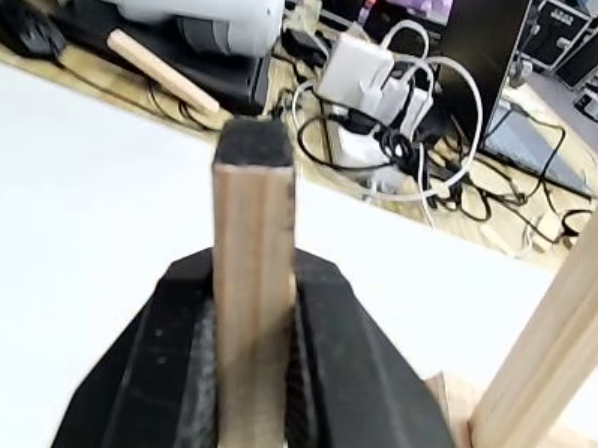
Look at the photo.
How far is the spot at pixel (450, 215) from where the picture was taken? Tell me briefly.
22.2 inches or so.
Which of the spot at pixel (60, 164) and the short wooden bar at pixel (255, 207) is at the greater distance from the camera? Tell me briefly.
The spot at pixel (60, 164), I'd say.
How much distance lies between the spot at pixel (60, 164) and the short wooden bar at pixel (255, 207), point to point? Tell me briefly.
Close to 12.4 inches.
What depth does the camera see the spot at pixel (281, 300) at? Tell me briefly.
2.7 inches or so.
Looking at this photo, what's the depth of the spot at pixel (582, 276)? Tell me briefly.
Around 8.1 inches.
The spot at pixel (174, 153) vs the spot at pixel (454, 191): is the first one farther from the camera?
no
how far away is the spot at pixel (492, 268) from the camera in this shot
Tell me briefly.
Around 19.3 inches.
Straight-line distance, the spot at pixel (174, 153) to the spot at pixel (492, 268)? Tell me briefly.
That's roughly 13.4 inches.
